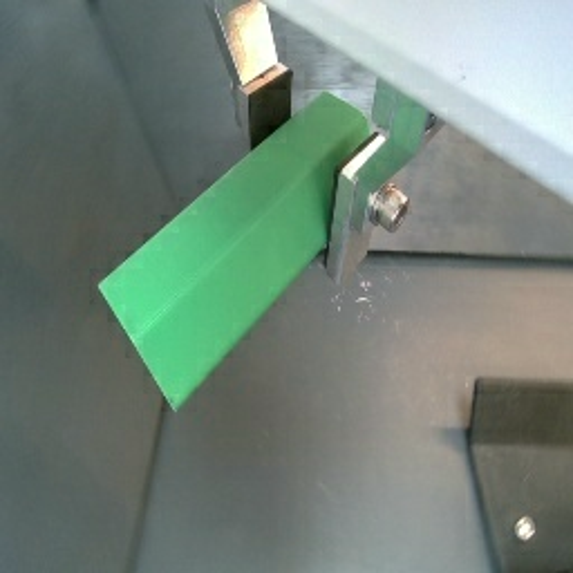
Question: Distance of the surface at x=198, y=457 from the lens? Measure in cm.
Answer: 27.3 cm

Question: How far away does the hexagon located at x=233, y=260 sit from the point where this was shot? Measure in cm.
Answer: 10.4 cm

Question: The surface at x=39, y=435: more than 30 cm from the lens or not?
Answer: No

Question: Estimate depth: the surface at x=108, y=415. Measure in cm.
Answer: 24.8 cm

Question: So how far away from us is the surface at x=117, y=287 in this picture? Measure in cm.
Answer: 9.7 cm

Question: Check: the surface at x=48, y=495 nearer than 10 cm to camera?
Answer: No

